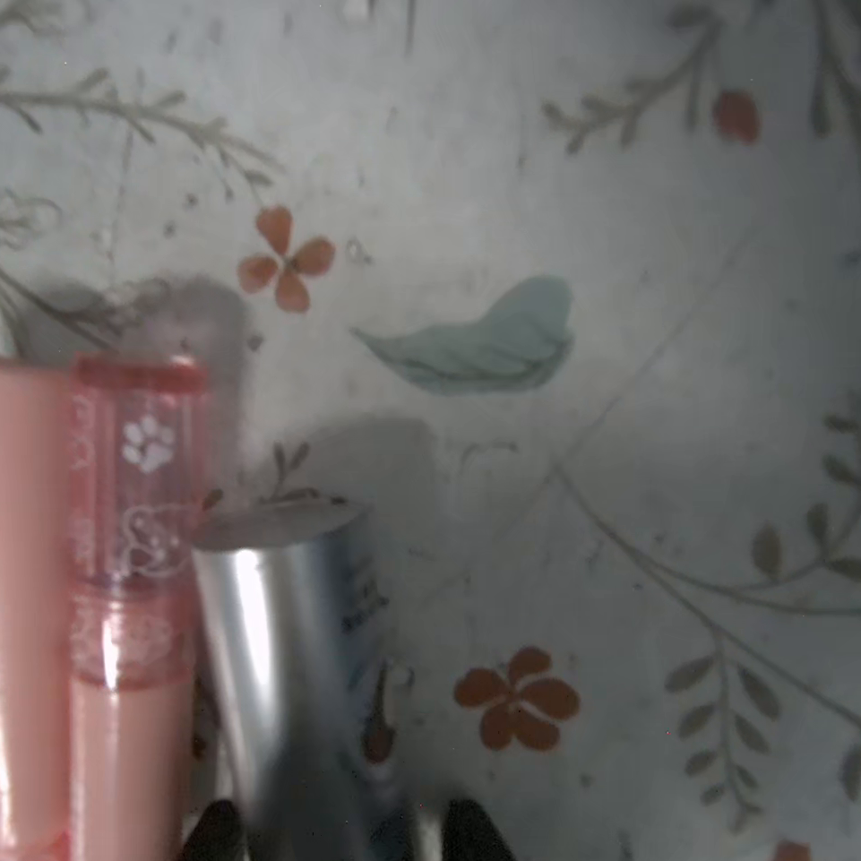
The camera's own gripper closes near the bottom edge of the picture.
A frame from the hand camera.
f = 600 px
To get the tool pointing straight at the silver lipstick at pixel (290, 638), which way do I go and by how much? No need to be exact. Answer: 1 centimeter left, 4 centimeters up
